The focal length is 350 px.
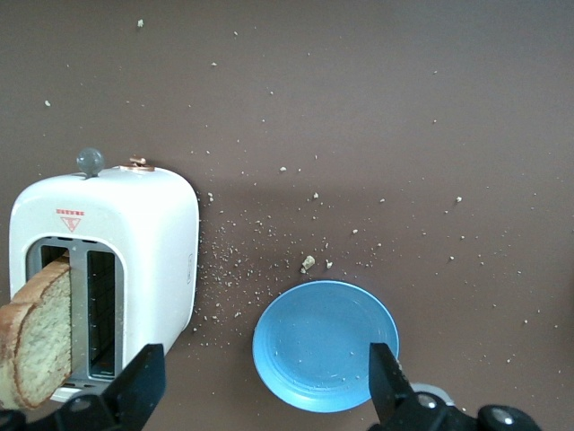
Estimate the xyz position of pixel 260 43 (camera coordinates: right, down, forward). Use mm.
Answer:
(-35, -210, 414)

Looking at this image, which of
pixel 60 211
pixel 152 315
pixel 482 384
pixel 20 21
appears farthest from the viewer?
pixel 482 384

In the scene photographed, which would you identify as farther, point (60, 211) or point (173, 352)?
point (173, 352)

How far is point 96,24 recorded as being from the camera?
41.2 centimetres

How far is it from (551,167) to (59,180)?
549 mm

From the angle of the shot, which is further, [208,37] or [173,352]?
[173,352]

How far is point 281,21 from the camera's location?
0.41 m

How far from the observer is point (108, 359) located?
346 millimetres

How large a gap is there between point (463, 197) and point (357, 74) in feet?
0.68

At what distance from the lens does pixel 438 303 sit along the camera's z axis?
47.7 centimetres

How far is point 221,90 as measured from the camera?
0.42 meters

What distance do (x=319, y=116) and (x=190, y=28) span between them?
186 mm

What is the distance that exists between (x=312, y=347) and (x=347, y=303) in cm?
8.4

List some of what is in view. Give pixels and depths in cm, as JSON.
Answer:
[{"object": "slice", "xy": [36, 336], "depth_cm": 27.2}]

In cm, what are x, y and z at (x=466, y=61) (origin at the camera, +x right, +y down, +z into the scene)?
(21.2, -18.9, 41.3)

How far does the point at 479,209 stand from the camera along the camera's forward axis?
0.45 metres

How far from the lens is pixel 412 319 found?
482 mm

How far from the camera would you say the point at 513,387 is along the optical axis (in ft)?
1.64
